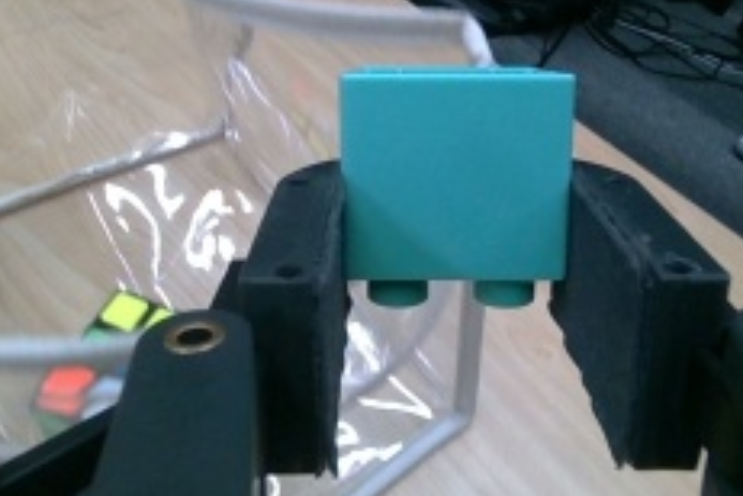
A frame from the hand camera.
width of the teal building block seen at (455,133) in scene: 3.0cm
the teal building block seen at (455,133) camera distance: 9.3cm
